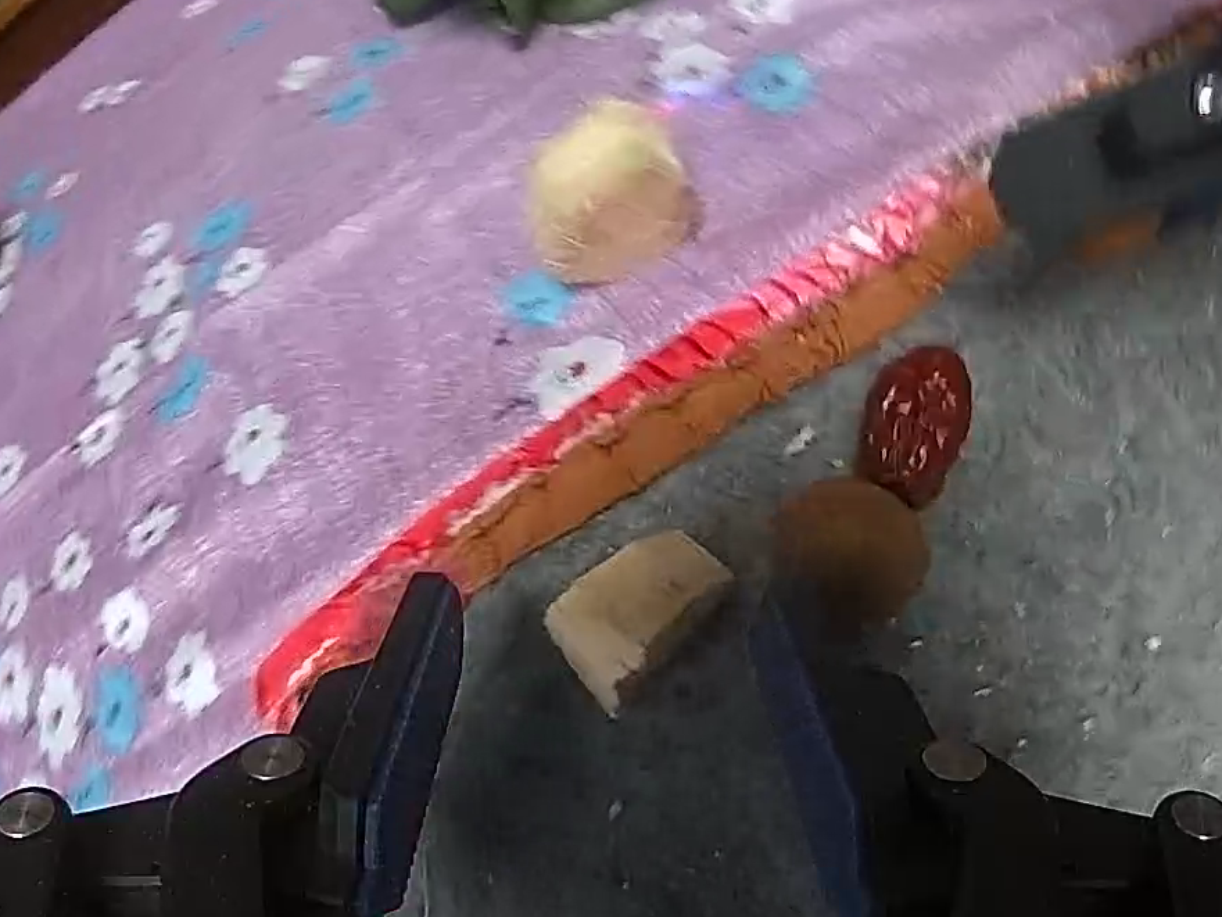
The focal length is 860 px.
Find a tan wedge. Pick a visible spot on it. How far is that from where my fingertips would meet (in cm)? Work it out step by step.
Where the fingertips would meet: pixel (605, 621), depth ~ 13.1 cm
Tan wedge: pixel (640, 619), depth ~ 12.9 cm
Forward = object depth - fingertip depth = 12.9 - 13.1 = -0.2 cm
Right of the fingertips ~ 0.5 cm
Down from the fingertips ~ -0.1 cm
Straight-line distance = sqrt(forward**2 + right**2 + down**2) = sqrt((-0.2)**2 + 0.5**2 + (-0.1)**2) = 0.5 cm
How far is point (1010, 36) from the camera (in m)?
0.210
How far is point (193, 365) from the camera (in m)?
0.243
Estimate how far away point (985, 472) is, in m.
0.148
